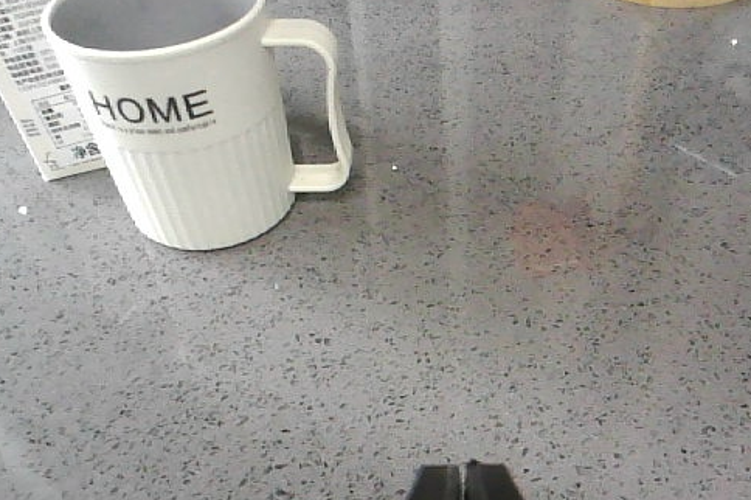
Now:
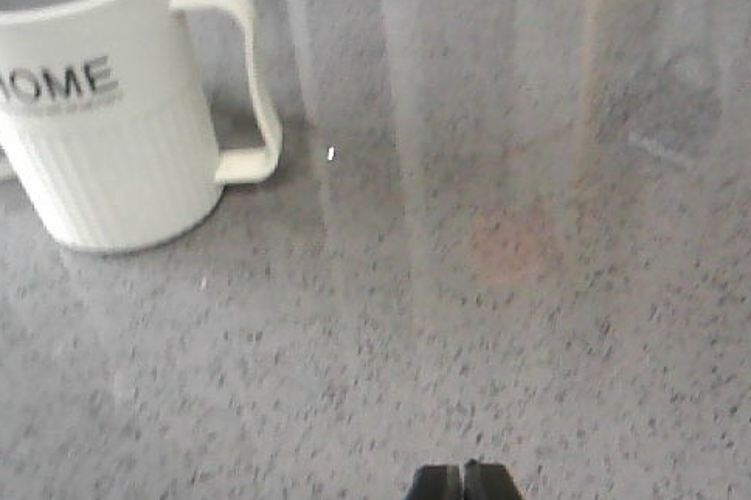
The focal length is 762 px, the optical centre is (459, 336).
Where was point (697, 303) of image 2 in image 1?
[732, 339]
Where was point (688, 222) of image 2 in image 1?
[728, 259]
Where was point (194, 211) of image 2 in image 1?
[270, 218]
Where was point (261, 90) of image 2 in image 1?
[340, 110]
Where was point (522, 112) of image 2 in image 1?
[577, 137]
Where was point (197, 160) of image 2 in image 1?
[275, 175]
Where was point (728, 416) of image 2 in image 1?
out of view
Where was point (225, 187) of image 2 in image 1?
[297, 194]
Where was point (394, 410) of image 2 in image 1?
[449, 420]
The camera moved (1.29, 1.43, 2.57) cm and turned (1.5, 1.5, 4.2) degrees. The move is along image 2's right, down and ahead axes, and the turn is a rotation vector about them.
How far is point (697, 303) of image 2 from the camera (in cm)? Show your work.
In image 1: (732, 339)
Lens distortion: small
Corrected for the turn = (732, 339) rotated by (-1.5, -1.5, -4.2) degrees = (710, 340)
Parallax in y = 340 - 303 = 37 px
Pixels from centre = 340 - 336 = 4 px
Depth = (focal length · move down - pixels from centre · move ahead) / parallax = (762 · 1.43 - 4 · 2.57) / 37 = (1089.66 - 10.28) / 37 = 1079.38 / 37 = 29.2 cm
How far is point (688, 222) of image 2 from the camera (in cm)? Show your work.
In image 1: (728, 259)
Lens distortion: small
Corrected for the turn = (728, 259) rotated by (-1.5, -1.5, -4.2) degrees = (700, 261)
Parallax in y = 261 - 222 = 39 px
Pixels from centre = 261 - 336 = -75 px
Depth = (focal length · move down - pixels from centre · move ahead) / parallax = (762 · 1.43 - (-75) · 2.57) / 39 = (1089.66 - (-192.75)) / 39 = 1282.41 / 39 = 32.9 cm
